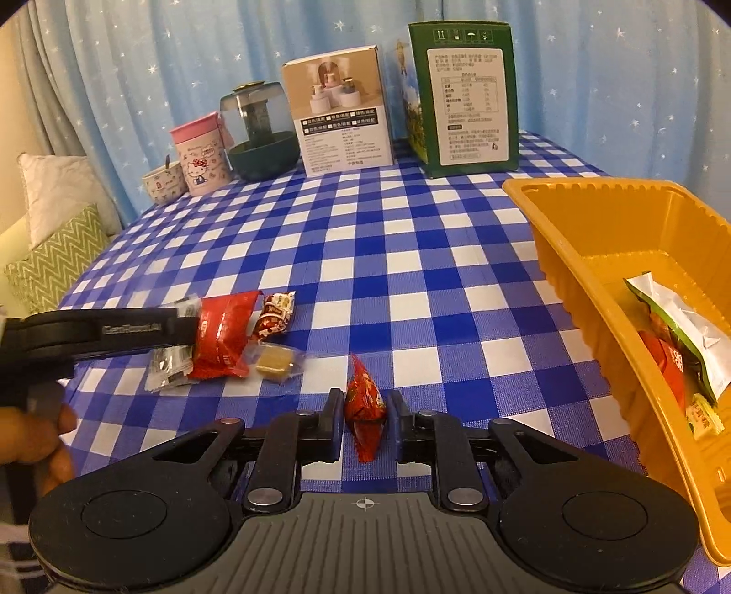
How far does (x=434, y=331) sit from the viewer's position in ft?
0.729

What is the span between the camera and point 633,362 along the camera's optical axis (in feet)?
0.345

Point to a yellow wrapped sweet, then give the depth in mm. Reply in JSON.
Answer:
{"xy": [274, 361], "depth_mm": 212}

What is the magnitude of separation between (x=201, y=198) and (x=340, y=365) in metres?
0.471

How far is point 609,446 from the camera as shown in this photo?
139 millimetres

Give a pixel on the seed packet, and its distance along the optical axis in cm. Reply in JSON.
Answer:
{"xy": [169, 366], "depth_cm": 21.1}

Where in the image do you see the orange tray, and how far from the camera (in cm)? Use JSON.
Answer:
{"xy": [590, 270], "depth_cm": 14.6}

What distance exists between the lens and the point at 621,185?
218mm

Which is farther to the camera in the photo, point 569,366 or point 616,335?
point 569,366

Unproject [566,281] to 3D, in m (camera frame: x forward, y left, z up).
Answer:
(0.188, -0.127, 0.022)

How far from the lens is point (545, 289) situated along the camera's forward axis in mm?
233

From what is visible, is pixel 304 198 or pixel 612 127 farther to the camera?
pixel 612 127

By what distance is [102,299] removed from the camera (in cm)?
33.5

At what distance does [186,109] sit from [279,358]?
935mm

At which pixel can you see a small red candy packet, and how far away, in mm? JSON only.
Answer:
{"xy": [364, 407], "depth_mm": 132}

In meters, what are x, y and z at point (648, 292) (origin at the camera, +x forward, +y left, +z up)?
(0.173, -0.193, 0.017)

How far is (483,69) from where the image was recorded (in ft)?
1.011

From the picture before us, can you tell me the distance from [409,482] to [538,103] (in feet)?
2.546

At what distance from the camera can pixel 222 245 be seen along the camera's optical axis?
1.183ft

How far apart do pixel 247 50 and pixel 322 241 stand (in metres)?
0.664

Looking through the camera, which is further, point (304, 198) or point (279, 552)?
point (304, 198)
